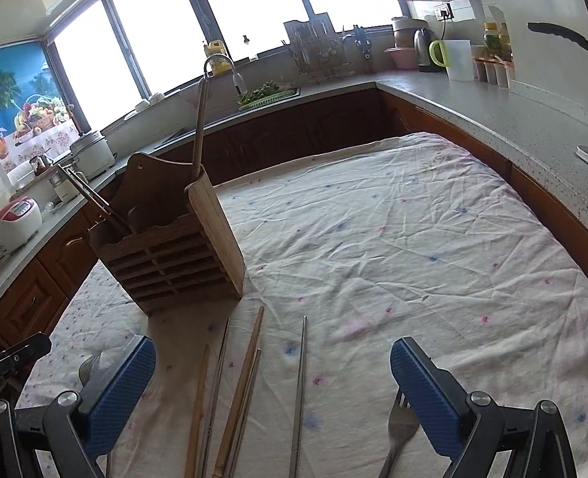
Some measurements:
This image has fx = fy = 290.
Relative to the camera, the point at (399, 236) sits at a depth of 32.3 cm.
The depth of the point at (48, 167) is 133.3 cm.
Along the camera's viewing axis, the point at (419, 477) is 12.3 cm out.
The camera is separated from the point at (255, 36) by 154.3 cm.
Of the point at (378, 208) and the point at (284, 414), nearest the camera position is the point at (284, 414).
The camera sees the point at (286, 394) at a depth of 20.7 cm.
